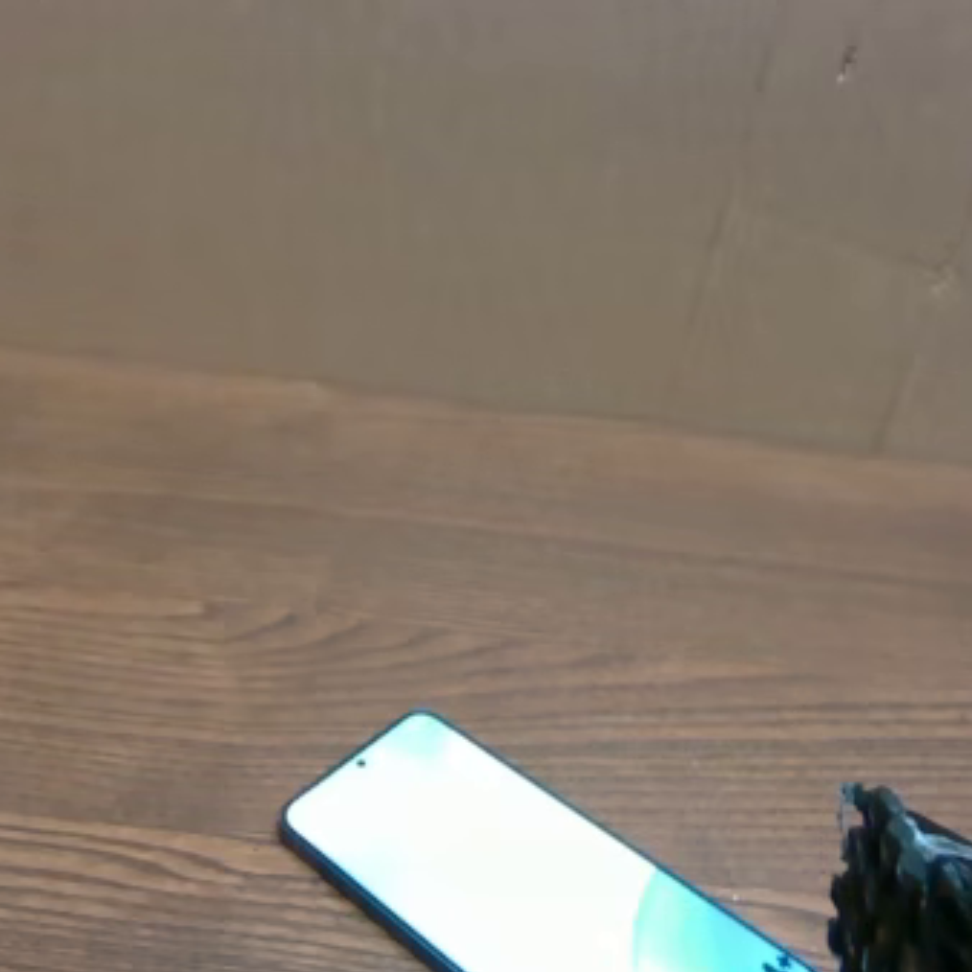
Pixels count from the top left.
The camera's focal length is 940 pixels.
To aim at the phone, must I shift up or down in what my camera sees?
Down
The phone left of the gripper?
No
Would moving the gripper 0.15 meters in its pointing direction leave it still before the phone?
No
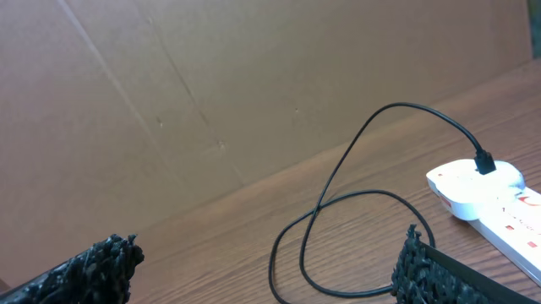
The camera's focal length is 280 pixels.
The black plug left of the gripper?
No
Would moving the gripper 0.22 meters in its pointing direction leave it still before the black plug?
No
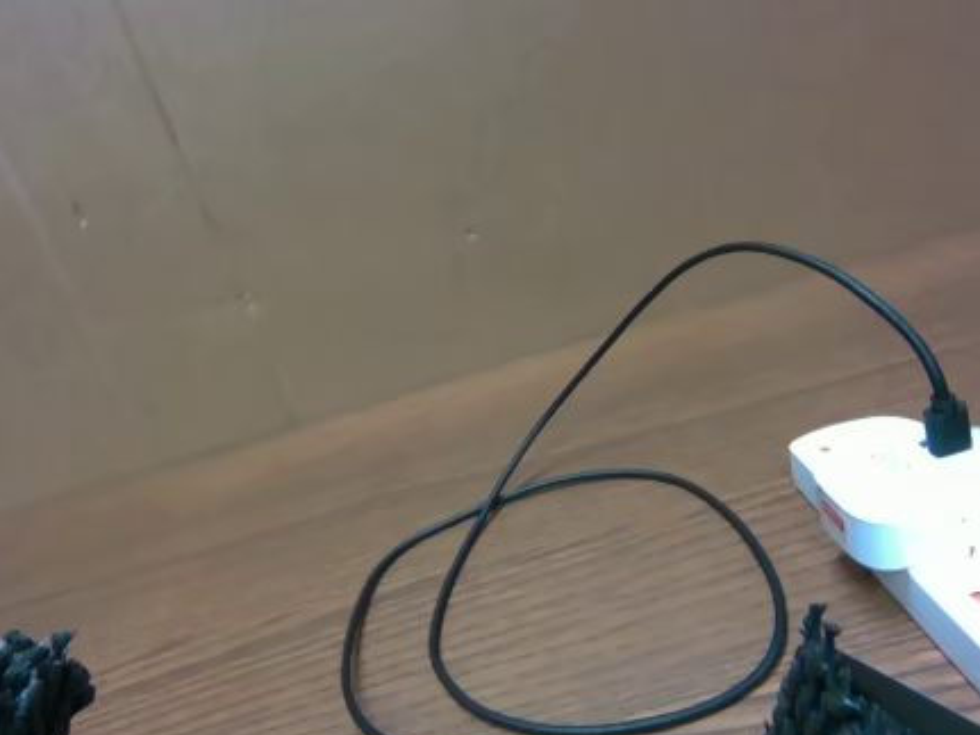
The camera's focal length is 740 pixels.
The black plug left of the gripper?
No
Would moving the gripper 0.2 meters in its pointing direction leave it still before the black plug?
No
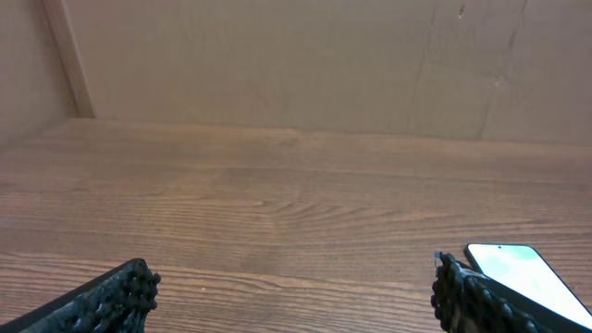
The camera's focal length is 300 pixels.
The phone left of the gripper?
No
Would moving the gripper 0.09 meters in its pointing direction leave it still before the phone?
Yes
